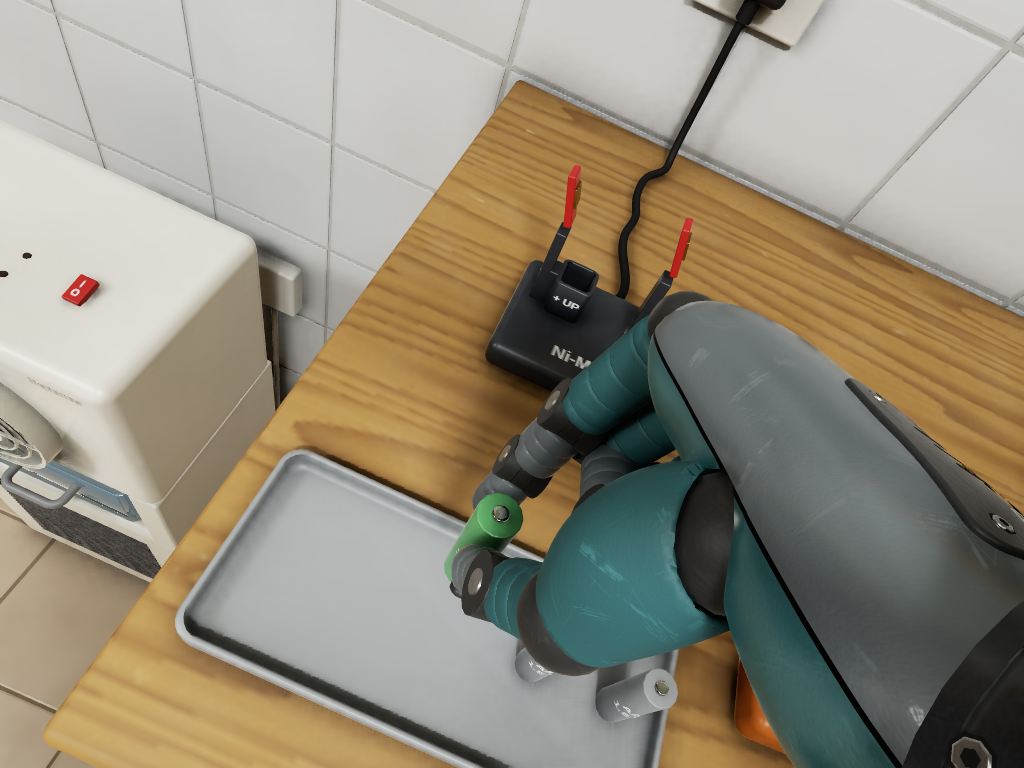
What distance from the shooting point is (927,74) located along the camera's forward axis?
16.94 inches

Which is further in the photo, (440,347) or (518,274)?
(518,274)

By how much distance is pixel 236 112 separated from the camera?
2.165 ft

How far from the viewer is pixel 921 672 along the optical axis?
0.064m

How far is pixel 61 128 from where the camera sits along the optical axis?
77.2 cm

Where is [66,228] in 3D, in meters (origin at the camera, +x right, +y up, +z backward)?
(-0.400, 0.140, -0.567)

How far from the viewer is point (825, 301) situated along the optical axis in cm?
47.2

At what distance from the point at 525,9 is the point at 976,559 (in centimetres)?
52.1

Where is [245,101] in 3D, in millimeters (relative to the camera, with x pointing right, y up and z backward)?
(-273, 290, -647)

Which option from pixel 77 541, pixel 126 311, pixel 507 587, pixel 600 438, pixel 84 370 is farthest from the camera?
pixel 77 541

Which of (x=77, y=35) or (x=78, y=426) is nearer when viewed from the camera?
(x=78, y=426)

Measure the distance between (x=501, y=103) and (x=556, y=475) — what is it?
12.69 inches

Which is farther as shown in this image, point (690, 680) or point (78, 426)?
point (78, 426)

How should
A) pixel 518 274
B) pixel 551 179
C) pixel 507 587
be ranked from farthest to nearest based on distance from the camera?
pixel 551 179
pixel 518 274
pixel 507 587

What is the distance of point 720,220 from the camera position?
49.3 cm

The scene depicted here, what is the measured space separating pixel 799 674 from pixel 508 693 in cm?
21.8

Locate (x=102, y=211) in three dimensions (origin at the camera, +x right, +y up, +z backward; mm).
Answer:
(-381, 160, -587)

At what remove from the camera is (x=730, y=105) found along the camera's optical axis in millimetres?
489

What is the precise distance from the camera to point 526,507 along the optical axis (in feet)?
1.039

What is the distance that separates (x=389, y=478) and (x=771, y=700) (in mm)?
246

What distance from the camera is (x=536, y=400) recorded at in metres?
0.354

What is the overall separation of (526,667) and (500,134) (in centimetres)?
37.6

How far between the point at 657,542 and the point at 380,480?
226 mm
